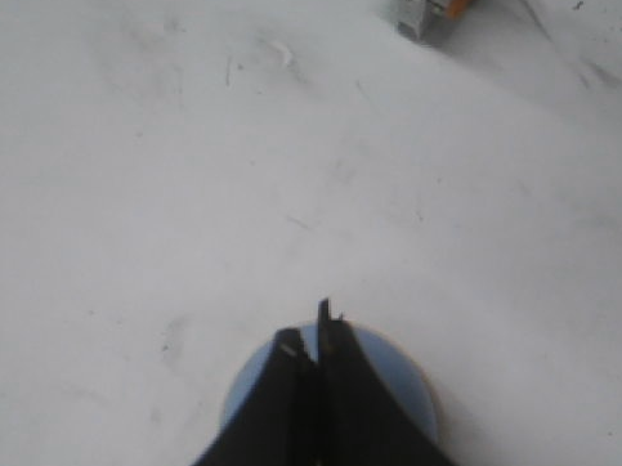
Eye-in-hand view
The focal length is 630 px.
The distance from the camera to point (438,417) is 7.5in.
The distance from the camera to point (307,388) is 3.7in.
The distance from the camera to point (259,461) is 2.9in.
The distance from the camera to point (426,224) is 8.2in.
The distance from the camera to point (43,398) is 7.8in.
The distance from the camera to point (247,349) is 7.8in.
